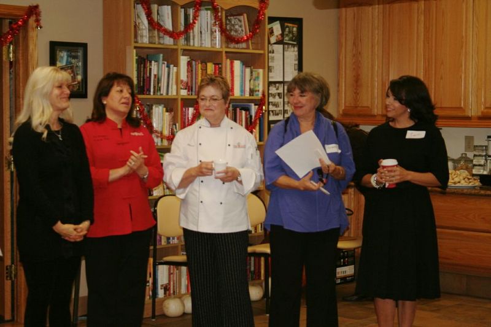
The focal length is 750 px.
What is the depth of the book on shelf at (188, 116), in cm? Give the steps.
Endpoints: (183, 101), (182, 128)
Actual size ~ 19.3 cm
Size in the image = sqrt((183 - 182)**2 + (128 - 101)**2) = 27 px
Distance = focal length * actual size / size in the image = 750 * 19.3 / 27 = 536.1 cm
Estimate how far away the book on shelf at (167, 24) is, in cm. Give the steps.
Endpoints: (164, 5), (166, 44)
Actual size ~ 27.6 cm
Size in the image = sqrt((166 - 164)**2 + (44 - 5)**2) = 39 px
Distance = focal length * actual size / size in the image = 750 * 27.6 / 39 = 530.8 cm
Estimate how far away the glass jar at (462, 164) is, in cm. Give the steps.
Endpoints: (453, 160), (472, 173)
Actual size ~ 19.1 cm
Size in the image = sqrt((472 - 453)**2 + (173 - 160)**2) = 23 px
Distance = focal length * actual size / size in the image = 750 * 19.1 / 23 = 622.8 cm
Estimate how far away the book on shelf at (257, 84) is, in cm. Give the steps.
Endpoints: (257, 68), (256, 96)
Actual size ~ 21.8 cm
Size in the image = sqrt((257 - 256)**2 + (96 - 68)**2) = 28 px
Distance = focal length * actual size / size in the image = 750 * 21.8 / 28 = 583.9 cm
